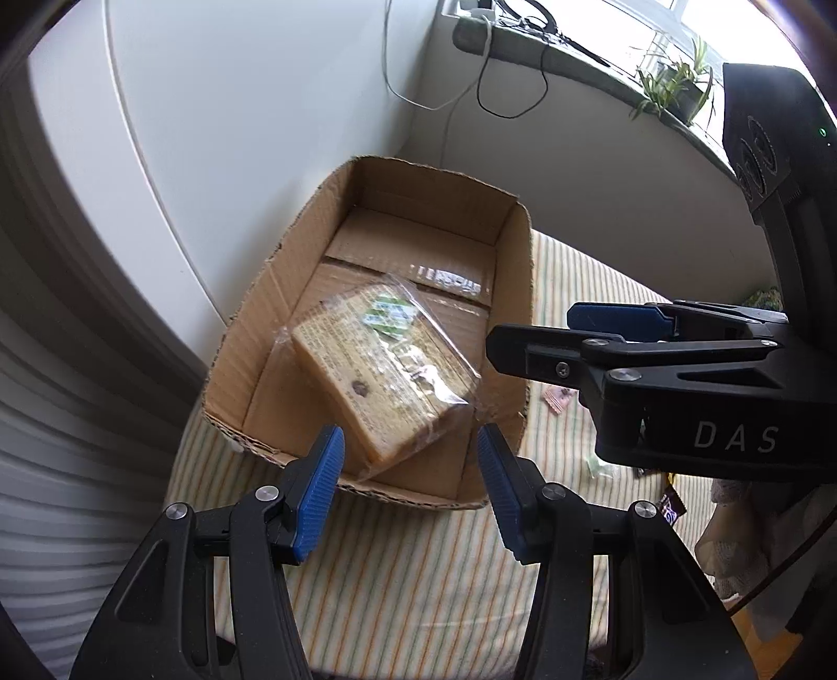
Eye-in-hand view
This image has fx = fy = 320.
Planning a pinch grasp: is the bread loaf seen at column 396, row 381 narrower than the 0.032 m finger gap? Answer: no
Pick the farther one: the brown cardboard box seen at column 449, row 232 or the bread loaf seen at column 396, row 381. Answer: the brown cardboard box
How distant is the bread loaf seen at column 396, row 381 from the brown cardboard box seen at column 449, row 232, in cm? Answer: approx. 18.3 cm
